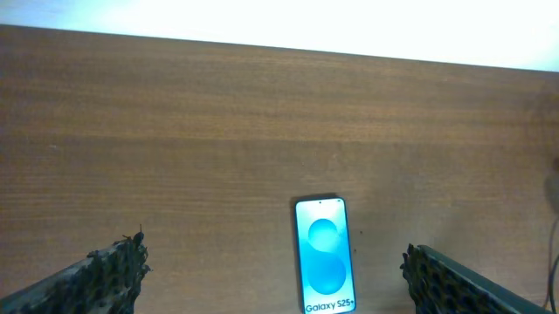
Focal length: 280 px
**From the tips of the fingers, how far forward along the approach axis is the phone at (325,256)? Measure in cm.**
22.4 cm

**Looking at the image, is the phone at (325,256) situated on the gripper's left or right?**
right

